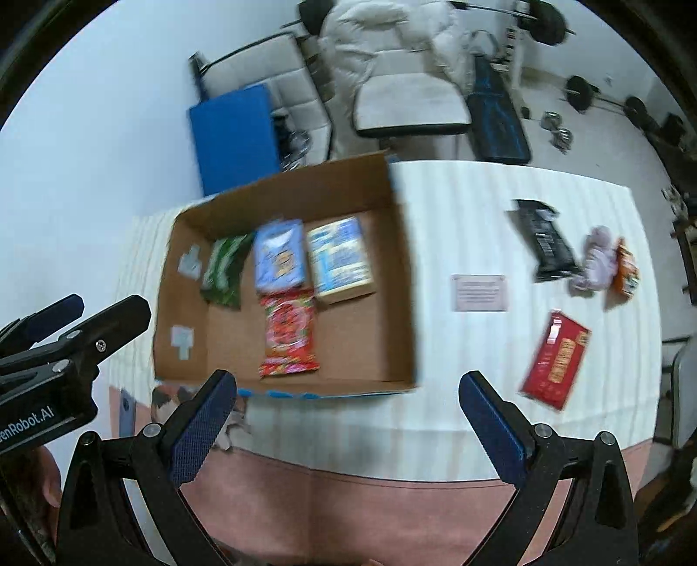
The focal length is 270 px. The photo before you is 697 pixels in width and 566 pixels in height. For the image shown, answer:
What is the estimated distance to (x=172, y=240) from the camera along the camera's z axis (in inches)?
13.21

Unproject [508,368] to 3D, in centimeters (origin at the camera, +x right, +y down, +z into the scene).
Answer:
(19.7, 8.7, 27.7)

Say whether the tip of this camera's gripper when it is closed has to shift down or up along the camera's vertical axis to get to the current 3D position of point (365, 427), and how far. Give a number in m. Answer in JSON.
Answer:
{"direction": "down", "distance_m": 0.125}

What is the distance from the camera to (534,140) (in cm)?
103.8

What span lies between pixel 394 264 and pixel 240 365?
10.04 inches

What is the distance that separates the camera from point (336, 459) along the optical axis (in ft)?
0.990

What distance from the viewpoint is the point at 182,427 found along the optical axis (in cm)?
6.6

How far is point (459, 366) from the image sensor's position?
0.294 meters

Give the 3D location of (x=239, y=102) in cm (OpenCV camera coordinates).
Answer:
(-34.3, -62.6, 64.9)

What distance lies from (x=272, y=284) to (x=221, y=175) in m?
0.653

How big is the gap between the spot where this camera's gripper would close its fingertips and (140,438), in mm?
98

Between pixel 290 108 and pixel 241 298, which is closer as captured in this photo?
pixel 241 298

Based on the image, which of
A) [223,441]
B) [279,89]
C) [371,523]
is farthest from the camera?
[279,89]

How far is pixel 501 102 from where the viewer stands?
958 mm

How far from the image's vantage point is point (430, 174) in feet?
1.188

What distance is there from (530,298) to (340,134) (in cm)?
120.9

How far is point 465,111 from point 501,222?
0.708m

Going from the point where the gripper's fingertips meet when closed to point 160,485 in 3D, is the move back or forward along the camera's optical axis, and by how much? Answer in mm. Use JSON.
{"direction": "back", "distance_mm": 87}

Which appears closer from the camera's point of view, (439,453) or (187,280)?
(439,453)

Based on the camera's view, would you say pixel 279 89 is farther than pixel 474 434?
Yes

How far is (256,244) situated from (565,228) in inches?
17.96

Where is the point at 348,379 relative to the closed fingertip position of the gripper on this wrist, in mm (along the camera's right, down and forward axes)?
(2, 63, 185)

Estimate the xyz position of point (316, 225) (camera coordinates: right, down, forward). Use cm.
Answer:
(-4.3, -10.2, 37.9)

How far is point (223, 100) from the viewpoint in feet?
2.092

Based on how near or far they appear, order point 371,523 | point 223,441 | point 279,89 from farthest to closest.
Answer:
point 279,89, point 223,441, point 371,523

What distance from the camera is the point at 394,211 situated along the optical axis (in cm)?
35.1

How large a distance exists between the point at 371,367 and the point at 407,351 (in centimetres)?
4.6
